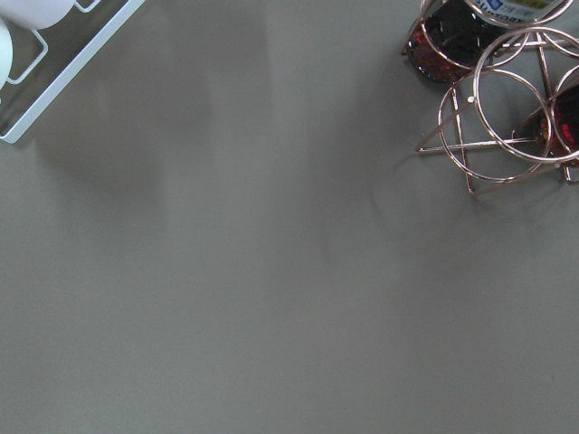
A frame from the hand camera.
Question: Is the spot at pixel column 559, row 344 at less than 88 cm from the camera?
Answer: yes

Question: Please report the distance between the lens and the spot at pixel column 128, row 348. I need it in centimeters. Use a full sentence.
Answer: From the lens, the spot at pixel column 128, row 348 is about 34.9 cm away.

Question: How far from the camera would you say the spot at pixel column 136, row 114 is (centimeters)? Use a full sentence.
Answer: The spot at pixel column 136, row 114 is at a depth of 37.5 cm.

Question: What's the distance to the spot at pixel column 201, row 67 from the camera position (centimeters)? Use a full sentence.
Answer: The distance between the lens and the spot at pixel column 201, row 67 is 38.1 cm.

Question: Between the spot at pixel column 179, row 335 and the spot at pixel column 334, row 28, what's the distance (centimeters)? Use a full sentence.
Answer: Measured point to point, the spot at pixel column 179, row 335 and the spot at pixel column 334, row 28 are 30.6 cm apart.

